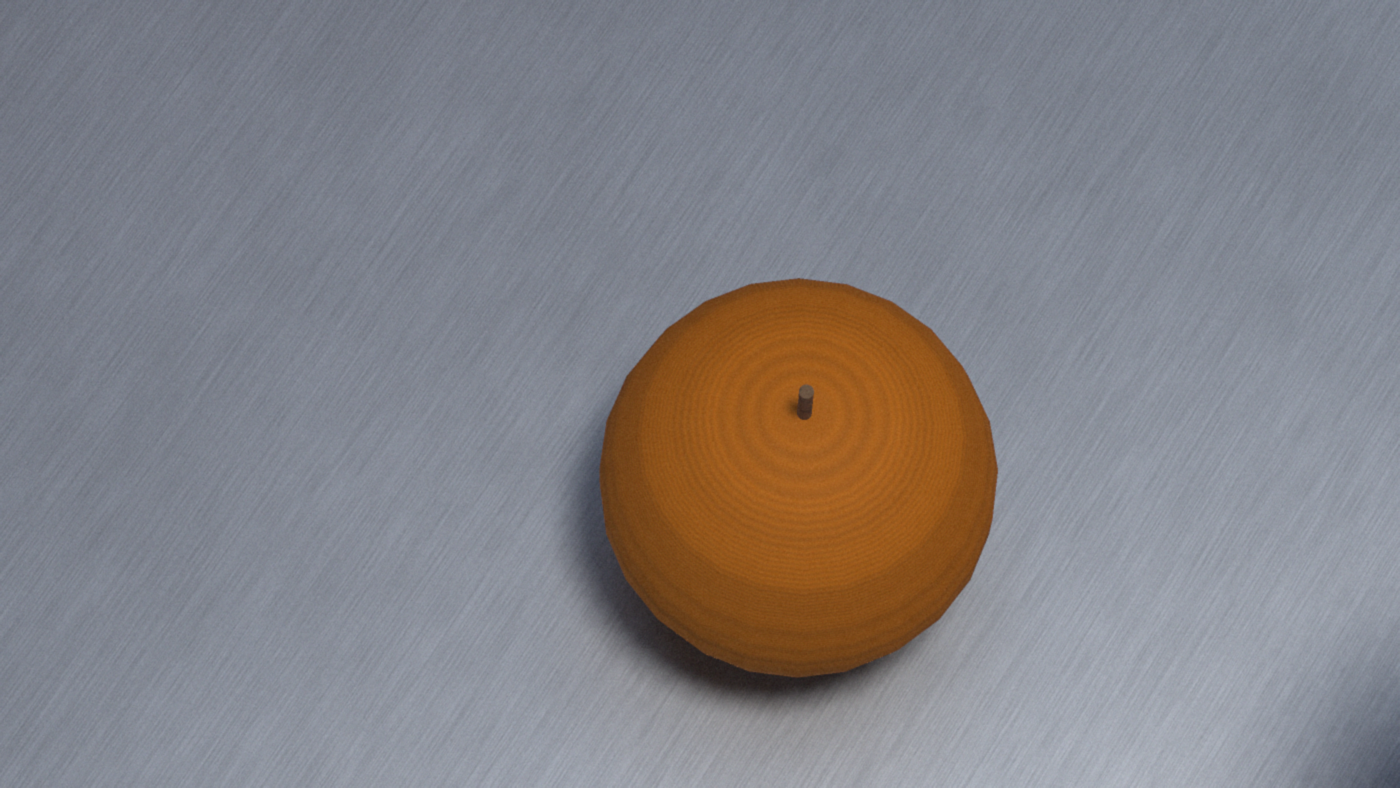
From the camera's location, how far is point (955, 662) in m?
0.775

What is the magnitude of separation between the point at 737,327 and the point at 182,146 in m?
0.133

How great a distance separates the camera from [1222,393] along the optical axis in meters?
0.794

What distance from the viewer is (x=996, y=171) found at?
80.9 centimetres

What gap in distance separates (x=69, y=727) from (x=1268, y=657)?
0.708 ft

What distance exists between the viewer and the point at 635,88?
815 millimetres

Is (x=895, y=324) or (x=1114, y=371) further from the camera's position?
(x=1114, y=371)

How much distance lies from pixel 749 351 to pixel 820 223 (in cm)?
8.1

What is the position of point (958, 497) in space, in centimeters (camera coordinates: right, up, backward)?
(4.4, -1.8, -73.1)

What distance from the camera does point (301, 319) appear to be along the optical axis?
797 mm

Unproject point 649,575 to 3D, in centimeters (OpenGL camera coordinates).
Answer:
(-0.9, -3.1, -73.7)

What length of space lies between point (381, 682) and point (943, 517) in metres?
0.112

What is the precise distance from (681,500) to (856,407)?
3.3 centimetres

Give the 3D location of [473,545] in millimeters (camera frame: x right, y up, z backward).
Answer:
(-41, -28, -782)

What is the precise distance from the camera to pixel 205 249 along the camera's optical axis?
2.630 ft

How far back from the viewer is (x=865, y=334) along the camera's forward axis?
0.733 metres

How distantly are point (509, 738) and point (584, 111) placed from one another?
12.4cm

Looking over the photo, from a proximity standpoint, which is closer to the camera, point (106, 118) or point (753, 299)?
point (753, 299)

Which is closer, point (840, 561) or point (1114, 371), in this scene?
point (840, 561)

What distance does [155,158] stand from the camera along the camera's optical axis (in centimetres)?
80.8

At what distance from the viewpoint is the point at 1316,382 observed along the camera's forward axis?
0.795 meters
